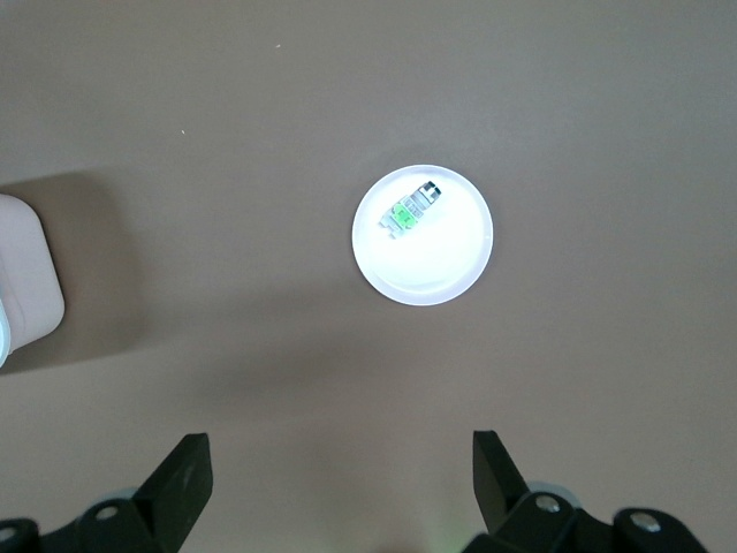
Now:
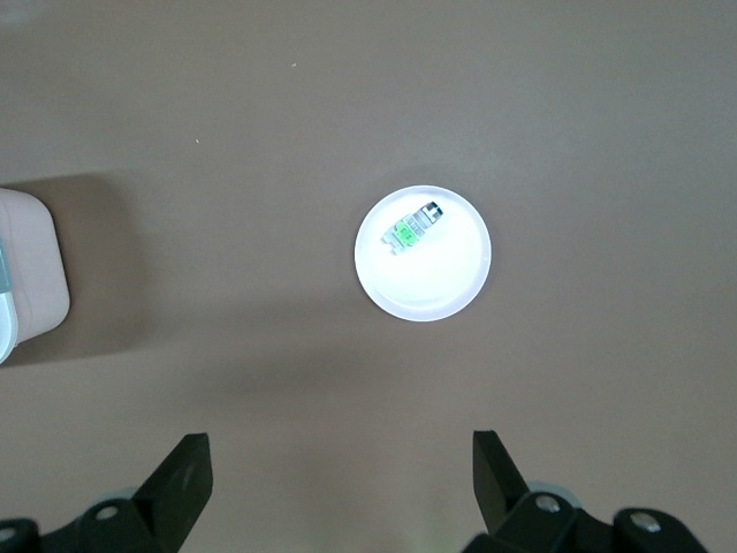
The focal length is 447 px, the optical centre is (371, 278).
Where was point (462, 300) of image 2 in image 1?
[465, 281]
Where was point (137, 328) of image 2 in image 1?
[135, 328]
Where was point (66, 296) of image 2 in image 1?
[60, 299]
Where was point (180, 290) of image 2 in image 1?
[176, 287]
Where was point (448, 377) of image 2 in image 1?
[455, 361]
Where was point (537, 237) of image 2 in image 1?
[539, 213]
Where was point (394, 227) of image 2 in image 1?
[391, 210]
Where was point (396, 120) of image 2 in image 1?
[388, 98]
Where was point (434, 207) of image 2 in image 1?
[432, 187]
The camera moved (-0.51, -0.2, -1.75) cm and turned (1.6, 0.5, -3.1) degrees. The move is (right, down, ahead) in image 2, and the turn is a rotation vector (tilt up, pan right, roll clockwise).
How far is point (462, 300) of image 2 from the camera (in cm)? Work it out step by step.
In image 1: (465, 281)
Lens distortion: small
With the camera's turn undone = (465, 281) rotated by (-1.6, -0.5, 3.1) degrees = (460, 298)
Shift in x = 460 − 462 = -2 px, too small to triangulate
Depth by eye ≈ 61.4 cm
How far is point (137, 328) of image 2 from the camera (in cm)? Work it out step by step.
In image 1: (135, 328)
Lens distortion: small
With the camera's turn undone = (135, 328) rotated by (-1.6, -0.5, 3.1) degrees = (127, 328)
Shift in x = 127 − 137 = -10 px
Pixels from centre = 127 − 371 = -244 px
Depth = (focal length × move right − pixels from centre × move ahead) ÷ shift = (447 × (-0.51) − (-244) × (-1.75)) ÷ (-10) = (-227.97 − 427) ÷ (-10) = -654.97 ÷ (-10) = 65.5 cm
